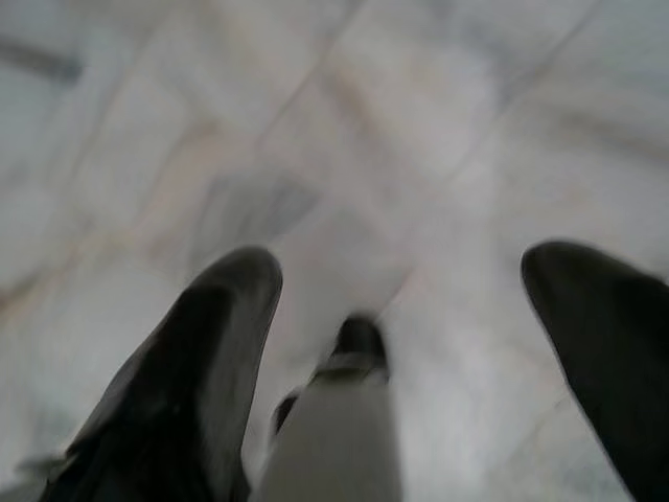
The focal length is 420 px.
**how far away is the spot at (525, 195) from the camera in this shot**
0.614 m.

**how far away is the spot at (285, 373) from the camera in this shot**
0.650 m.

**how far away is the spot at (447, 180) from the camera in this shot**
0.625 m.

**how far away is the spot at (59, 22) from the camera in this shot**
0.849 m.

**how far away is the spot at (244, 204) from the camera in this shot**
0.666 m.

